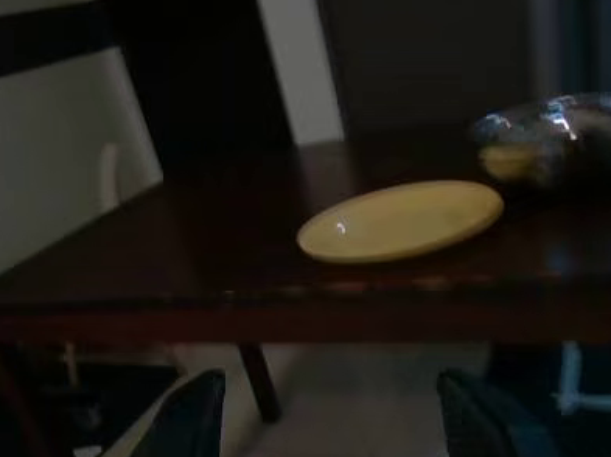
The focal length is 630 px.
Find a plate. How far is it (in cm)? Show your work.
Location: (398, 219)
Edge pixels: (302, 248), (499, 196)
Size in the image = √((499 − 302)² + (248 − 196)²) = 204 px
True size ≈ 19.6 cm
Depth = focal length × true size ÷ size in the image = 630 × 19.6 ÷ 204 = 60.5 cm
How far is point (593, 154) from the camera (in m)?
0.574
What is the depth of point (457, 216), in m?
0.612
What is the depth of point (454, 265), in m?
0.539
